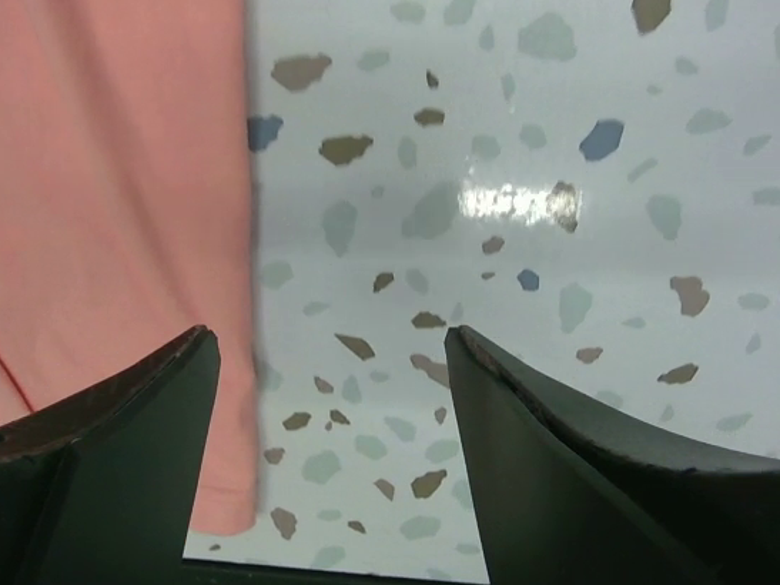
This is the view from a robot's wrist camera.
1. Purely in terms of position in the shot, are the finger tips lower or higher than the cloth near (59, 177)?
The finger tips are lower in the shot.
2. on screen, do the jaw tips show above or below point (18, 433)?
In the frame, the jaw tips are above point (18, 433).
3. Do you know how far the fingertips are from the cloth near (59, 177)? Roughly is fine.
Around 13 cm, I'd say.
